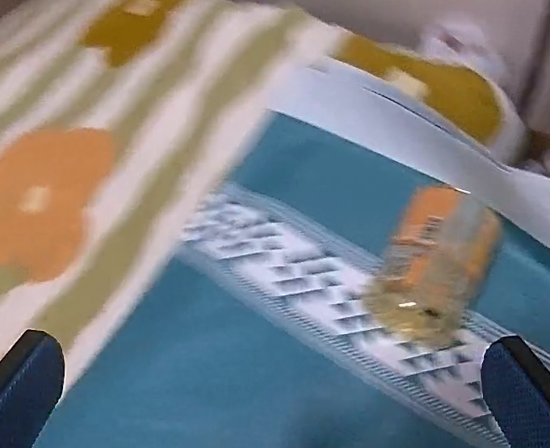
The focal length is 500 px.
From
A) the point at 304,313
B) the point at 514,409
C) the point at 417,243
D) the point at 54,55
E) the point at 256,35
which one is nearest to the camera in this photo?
the point at 514,409

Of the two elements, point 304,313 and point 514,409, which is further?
point 304,313

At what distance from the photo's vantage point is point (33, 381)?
0.306 ft

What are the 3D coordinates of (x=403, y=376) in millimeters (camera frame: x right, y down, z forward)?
(79, 94, 290)

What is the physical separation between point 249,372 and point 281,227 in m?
0.109

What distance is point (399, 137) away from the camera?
0.371 meters

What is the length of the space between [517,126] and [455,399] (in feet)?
1.410

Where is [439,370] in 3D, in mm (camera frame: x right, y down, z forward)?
(101, 91, 286)

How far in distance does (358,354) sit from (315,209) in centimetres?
11.5

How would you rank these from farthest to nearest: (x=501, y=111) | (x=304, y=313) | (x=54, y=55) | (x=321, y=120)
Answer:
(x=54, y=55) > (x=501, y=111) > (x=321, y=120) > (x=304, y=313)

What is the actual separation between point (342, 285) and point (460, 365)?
96mm

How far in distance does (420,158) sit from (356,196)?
5.8 cm

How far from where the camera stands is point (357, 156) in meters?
0.381

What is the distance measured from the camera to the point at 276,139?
0.410 m

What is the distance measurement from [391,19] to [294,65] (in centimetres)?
32.1

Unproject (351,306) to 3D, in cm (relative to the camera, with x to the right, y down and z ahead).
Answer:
(5.0, 5.4, 32.2)

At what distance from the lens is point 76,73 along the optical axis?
2.700 feet

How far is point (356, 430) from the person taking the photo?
0.918 ft

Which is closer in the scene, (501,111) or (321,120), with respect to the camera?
(321,120)

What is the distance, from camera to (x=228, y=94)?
0.662m

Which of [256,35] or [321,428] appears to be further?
[256,35]

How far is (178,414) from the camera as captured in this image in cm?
30.8

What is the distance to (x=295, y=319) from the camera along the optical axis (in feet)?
1.070
